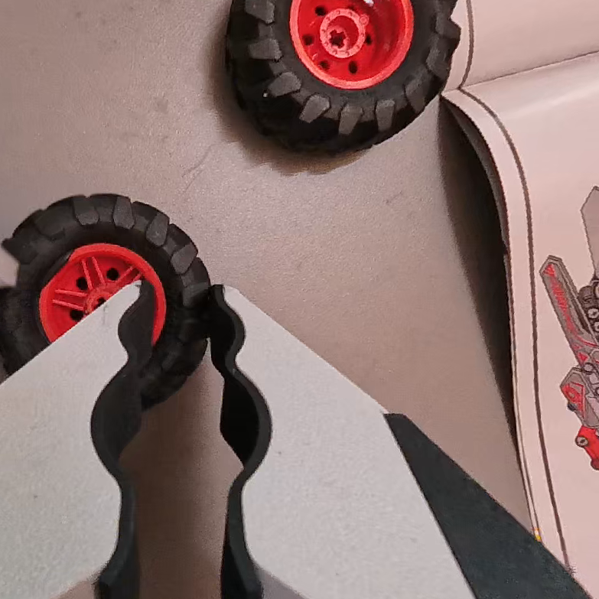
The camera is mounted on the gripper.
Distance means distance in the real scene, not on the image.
The segment joining point x=403, y=229 and point x=308, y=92 has a length of 5.3 cm.
Of point x=578, y=80 and point x=96, y=31, the one in front from the camera's view is point x=96, y=31.
Point x=268, y=367 is at a depth of 10.4 cm.
From the viewpoint of this photo, point x=73, y=255 is 13.9 cm away.
Comparing point x=403, y=229 with point x=41, y=3, the object at greater depth is point x=403, y=229.
The segment joining point x=96, y=31 and point x=578, y=80 has a length of 13.2 cm.
